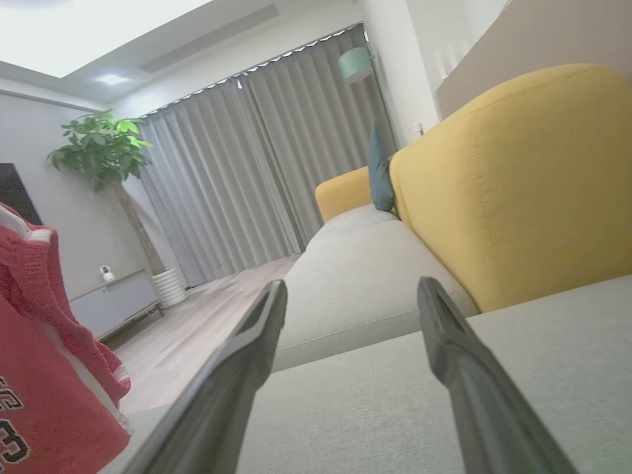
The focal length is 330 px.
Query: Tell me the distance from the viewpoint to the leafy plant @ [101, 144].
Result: 319.2 cm
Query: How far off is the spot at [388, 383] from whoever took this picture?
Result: 35.0 cm
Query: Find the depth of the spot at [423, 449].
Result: 24.7 cm
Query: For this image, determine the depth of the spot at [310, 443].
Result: 30.4 cm
